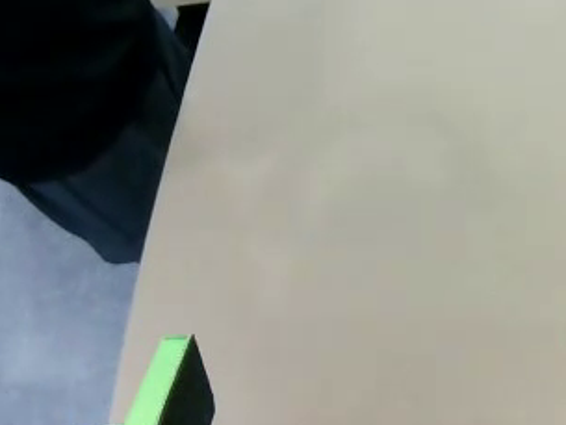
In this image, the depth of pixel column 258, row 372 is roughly 53 cm.
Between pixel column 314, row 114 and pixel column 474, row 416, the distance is 30 cm.
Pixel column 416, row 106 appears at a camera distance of 58 cm.
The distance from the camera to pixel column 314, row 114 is 61 cm.
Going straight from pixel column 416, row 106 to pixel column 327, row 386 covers 25 cm.
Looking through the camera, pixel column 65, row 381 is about 165 cm away.
